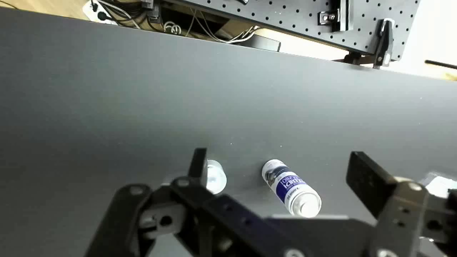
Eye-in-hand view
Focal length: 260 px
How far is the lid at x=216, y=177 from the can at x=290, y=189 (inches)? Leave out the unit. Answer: 6.0
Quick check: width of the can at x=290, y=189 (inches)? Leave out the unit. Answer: 2.3
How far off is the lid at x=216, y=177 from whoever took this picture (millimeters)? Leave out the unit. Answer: 540
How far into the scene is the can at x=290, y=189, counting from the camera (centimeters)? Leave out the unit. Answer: 48.9
